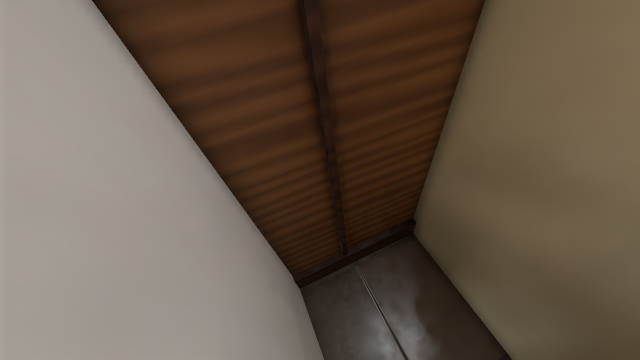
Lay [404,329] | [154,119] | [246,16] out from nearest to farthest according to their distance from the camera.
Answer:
[154,119]
[246,16]
[404,329]

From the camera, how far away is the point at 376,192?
58.5 cm

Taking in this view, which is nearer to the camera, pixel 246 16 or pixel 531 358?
pixel 246 16

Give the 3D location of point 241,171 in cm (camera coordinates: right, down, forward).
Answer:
(-12.6, -1.4, 37.1)

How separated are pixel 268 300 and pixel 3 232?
31.1 cm

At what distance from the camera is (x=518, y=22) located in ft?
1.004

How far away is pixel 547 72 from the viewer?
29.8cm

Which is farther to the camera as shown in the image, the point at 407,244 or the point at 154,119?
the point at 407,244

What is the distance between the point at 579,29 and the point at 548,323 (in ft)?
1.673

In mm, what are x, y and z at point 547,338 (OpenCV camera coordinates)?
(458, 319, 466)

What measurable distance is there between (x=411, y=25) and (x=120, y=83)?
339mm

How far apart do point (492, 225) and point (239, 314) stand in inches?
20.16

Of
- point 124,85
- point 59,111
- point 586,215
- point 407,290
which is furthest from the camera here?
point 407,290

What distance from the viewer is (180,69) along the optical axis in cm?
24.6

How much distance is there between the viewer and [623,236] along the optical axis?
11.49 inches

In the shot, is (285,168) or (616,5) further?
(285,168)

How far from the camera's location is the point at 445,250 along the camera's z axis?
0.691 meters

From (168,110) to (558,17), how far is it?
0.459 meters

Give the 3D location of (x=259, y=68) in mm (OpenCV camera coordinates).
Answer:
(-72, -133, 276)

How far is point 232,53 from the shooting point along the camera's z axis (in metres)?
0.255

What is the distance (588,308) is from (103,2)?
72.3cm

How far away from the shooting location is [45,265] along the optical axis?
7.9cm

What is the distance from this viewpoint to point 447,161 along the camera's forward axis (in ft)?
1.752
